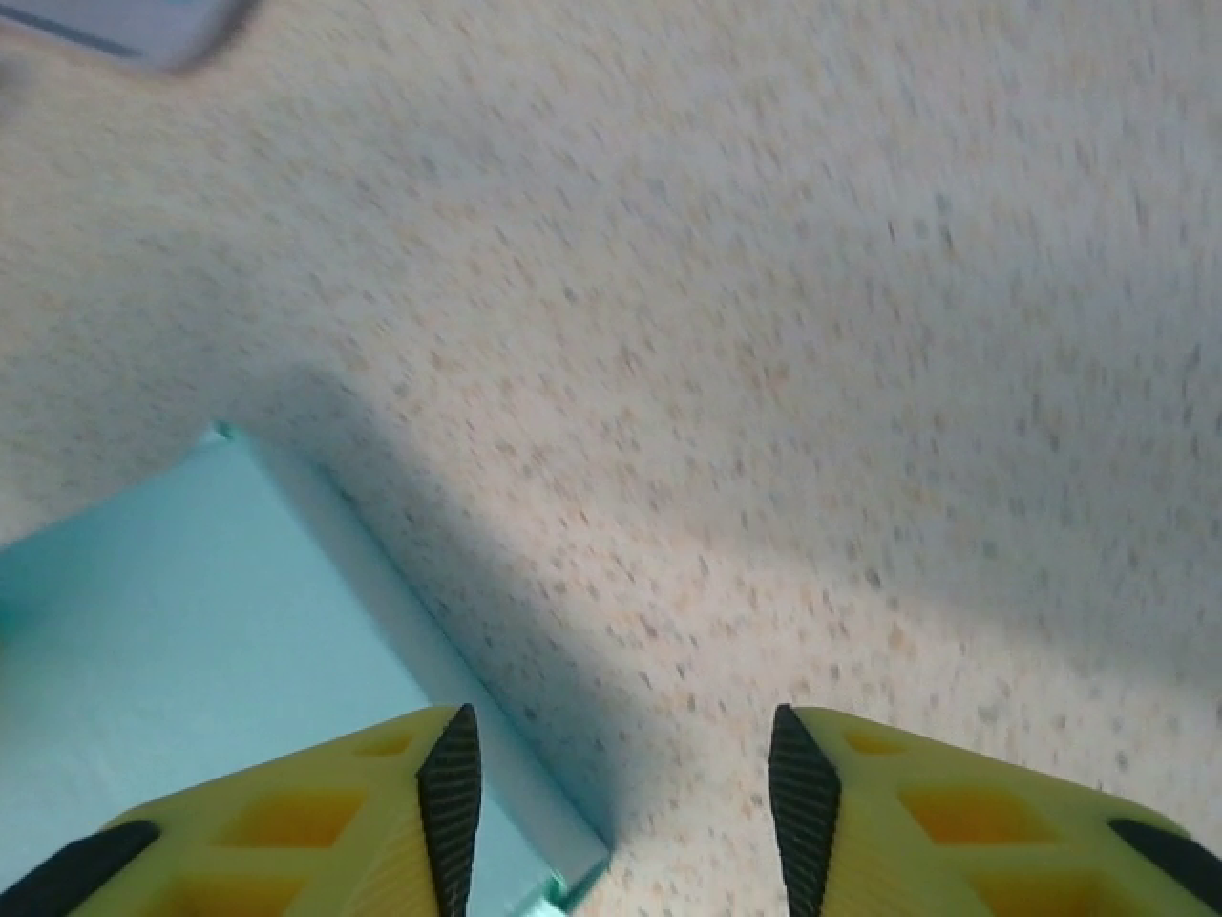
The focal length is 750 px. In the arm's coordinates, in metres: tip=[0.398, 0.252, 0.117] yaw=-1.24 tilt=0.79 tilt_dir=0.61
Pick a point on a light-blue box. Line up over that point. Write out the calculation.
Light-blue box: at (214, 621)
Going straight down, the gripper lands at: (734, 716)
Offset right in the image ≈ -0.115 m
Offset up in the image ≈ 0.023 m
Image right, in the arm's axes = (cos(yaw), sin(yaw)) = (cos(-1.24), sin(-1.24)) = (0.325, -0.946)
Image up, in the arm's axes = (-sin(yaw), cos(yaw)) = (0.946, 0.325)
Move = offset right · image right + offset up · image up = -0.115 · (0.325, -0.946) + 0.023 · (0.946, 0.325) = (-0.016, 0.116) m
Target = tip + move = (0.398, 0.252) + (-0.016, 0.116) = (0.382, 0.368) m
Distance to move = √((-0.016)² + 0.116²) = 0.117 m
Lined up before moving (within 0.02 m)? 0.117 ≥ 0.02, so no
